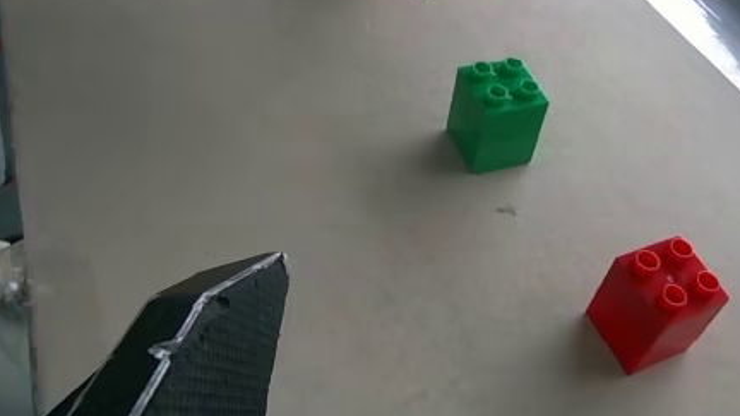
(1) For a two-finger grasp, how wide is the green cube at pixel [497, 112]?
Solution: The true width of the green cube at pixel [497, 112] is 1.7 inches.
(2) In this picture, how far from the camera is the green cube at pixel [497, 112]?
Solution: The z-distance from the camera to the green cube at pixel [497, 112] is 11.1 inches.
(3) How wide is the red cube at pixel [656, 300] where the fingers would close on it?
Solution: To grasp the red cube at pixel [656, 300], the gripper must open about 1.8 inches.
